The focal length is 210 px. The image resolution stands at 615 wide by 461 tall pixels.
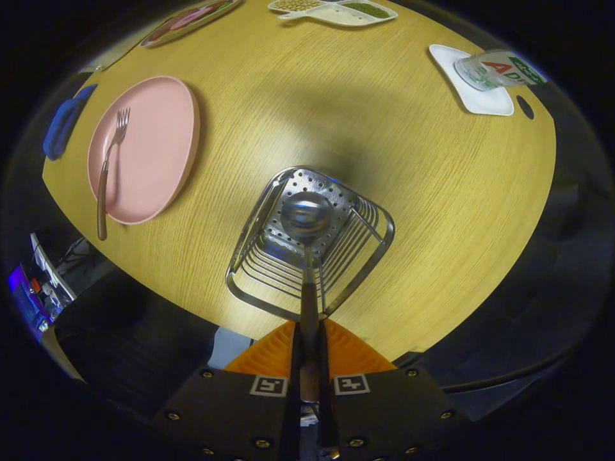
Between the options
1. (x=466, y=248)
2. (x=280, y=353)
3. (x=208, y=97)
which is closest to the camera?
(x=280, y=353)

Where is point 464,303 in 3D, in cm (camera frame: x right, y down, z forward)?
(25.1, 13.2, 24.8)

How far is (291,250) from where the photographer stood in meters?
0.22

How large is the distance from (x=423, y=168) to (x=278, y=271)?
20.8cm

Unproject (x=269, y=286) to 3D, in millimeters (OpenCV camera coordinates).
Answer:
(-46, 76, 239)

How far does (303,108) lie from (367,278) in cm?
22.3

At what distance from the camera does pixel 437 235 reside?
21.4cm

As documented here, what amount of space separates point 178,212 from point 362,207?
0.661 feet

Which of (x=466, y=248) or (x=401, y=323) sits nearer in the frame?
(x=466, y=248)

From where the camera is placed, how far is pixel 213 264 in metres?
0.23

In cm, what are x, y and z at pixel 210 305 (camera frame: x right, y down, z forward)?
(-13.4, 11.7, 25.0)

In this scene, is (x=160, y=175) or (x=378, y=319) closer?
(x=160, y=175)

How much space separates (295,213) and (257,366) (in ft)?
0.48

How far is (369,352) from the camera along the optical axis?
0.281 feet

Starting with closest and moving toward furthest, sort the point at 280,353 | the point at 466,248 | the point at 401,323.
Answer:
the point at 280,353
the point at 466,248
the point at 401,323

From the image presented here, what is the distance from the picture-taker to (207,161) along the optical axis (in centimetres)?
19.2

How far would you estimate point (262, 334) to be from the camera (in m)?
0.27

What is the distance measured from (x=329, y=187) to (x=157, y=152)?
203mm

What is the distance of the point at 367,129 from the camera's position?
182 mm

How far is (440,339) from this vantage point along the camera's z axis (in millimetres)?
272

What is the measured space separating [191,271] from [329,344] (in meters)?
0.21

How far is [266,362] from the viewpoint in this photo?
80mm

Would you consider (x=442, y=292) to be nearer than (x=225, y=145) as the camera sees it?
No
